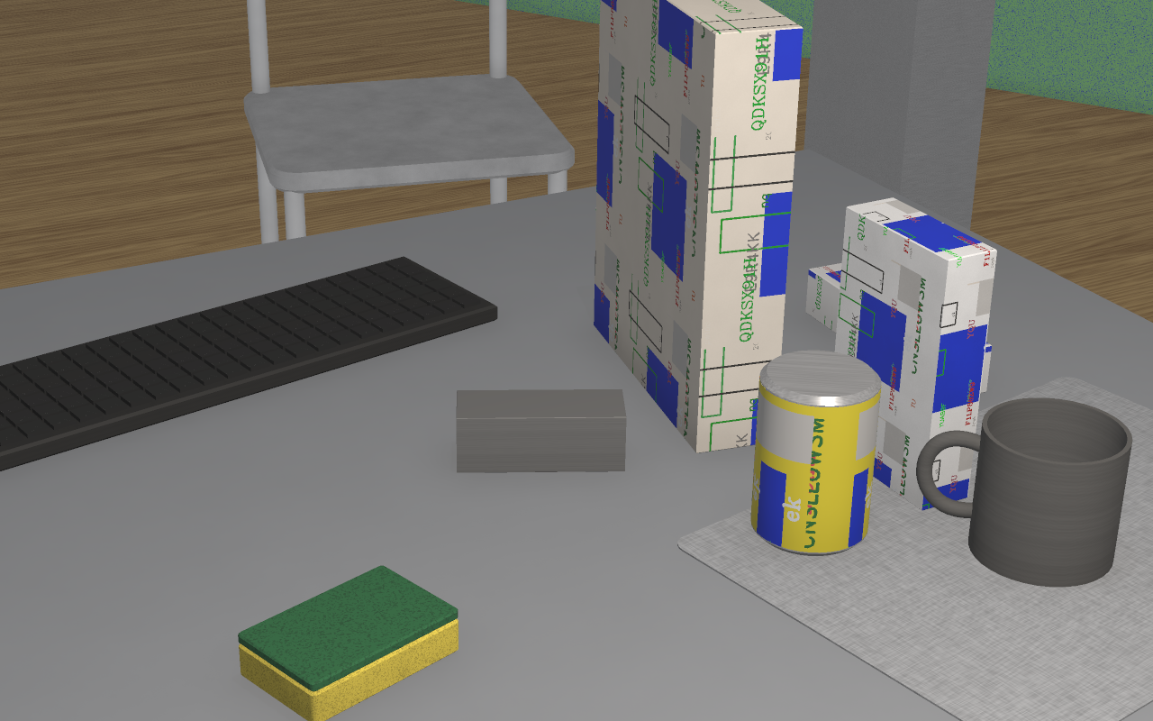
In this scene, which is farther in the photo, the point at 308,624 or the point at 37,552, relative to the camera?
the point at 37,552

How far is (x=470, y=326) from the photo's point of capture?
1.464m

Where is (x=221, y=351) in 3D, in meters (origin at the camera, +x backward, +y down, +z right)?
(-1.388, -0.007, -0.263)

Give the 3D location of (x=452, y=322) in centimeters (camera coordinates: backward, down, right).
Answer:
(-145.1, -3.0, -9.6)

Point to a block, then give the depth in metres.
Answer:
[540,431], 1.243 metres

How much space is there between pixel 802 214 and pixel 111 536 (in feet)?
2.520

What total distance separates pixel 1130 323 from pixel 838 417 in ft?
1.564

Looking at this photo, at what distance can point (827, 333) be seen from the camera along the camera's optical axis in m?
1.467

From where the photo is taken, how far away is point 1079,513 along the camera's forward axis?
1.111m

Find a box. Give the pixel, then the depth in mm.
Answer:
[695,203], 1226 mm

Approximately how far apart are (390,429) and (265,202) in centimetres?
175.2

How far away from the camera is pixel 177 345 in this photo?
1.390m

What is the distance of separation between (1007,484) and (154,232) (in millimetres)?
2750

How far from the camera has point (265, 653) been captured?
3.314ft

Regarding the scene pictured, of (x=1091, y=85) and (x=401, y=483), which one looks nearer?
(x=401, y=483)

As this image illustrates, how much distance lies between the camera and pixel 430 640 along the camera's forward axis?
1.041m

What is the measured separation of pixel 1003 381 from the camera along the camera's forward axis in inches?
54.85

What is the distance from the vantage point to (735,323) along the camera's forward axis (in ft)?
4.099

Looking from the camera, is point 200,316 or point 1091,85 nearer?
point 200,316
